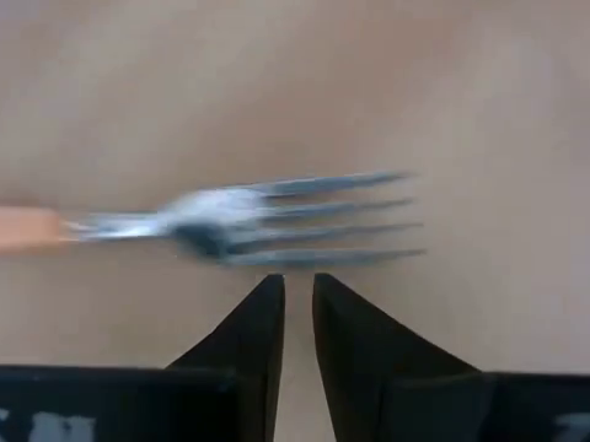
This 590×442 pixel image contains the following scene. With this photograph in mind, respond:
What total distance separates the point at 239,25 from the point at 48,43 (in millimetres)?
64

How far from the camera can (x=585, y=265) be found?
12.7 centimetres

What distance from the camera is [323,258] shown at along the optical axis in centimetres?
12.2

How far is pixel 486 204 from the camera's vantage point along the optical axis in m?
0.127

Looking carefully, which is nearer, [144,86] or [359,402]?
[359,402]

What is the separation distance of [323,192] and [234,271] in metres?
0.037

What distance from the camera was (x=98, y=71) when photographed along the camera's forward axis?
125mm

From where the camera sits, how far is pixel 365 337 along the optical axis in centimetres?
7.2

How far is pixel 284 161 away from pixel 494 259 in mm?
70

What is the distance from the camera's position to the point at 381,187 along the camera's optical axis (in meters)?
0.126

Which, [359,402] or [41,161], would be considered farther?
[41,161]

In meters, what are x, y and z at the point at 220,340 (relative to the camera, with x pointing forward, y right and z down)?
(0.067, -0.013, 0.021)

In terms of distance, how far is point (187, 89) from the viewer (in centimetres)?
12.6

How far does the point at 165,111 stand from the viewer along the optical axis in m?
0.124

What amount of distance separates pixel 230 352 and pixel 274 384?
0.056 ft

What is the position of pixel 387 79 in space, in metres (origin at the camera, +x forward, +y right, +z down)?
(0.130, 0.029, -0.045)

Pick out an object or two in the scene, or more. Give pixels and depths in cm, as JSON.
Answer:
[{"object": "fork", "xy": [231, 222], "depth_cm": 12.1}]
